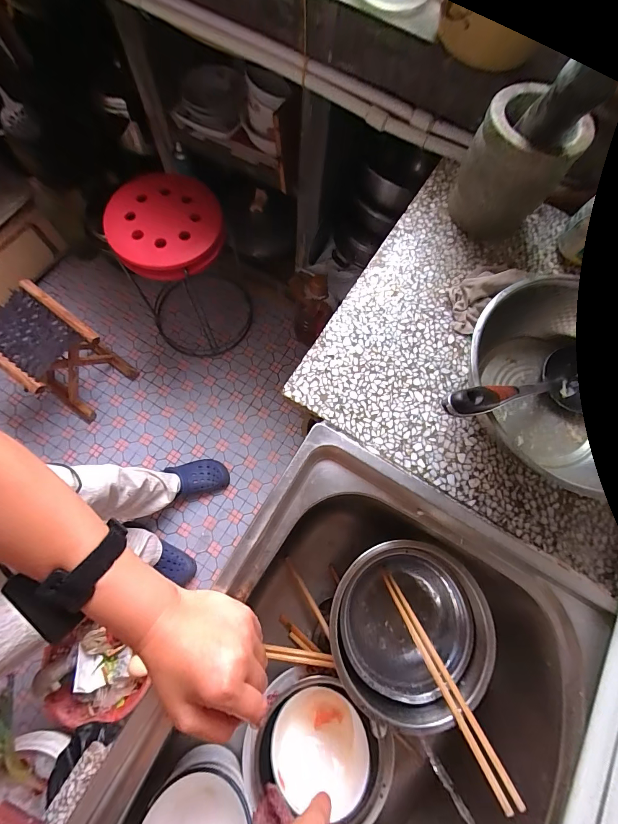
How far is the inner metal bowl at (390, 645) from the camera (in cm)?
42.9
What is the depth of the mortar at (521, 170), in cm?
43.9
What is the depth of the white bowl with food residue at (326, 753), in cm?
43.1
